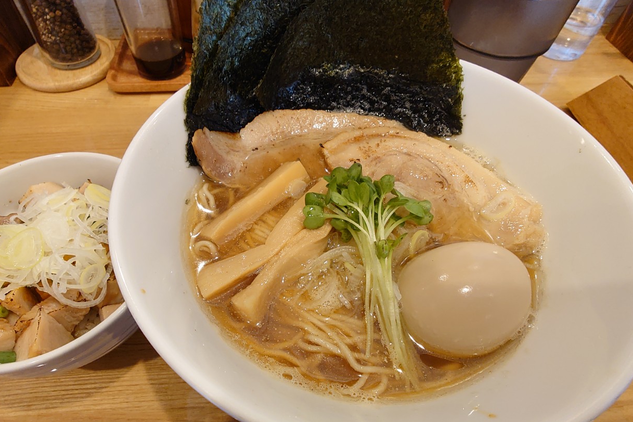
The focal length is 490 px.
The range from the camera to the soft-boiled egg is 8.0in.
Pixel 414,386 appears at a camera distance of 8.0in.
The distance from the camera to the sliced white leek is 9.6in.
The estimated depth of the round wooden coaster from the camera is 15.1in.
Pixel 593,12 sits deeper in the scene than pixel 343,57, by 6.7in.
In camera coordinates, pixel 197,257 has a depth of 9.4in.
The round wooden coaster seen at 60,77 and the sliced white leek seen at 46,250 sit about 7.8in from each other.
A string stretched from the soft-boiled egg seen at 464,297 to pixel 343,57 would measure 5.4in.
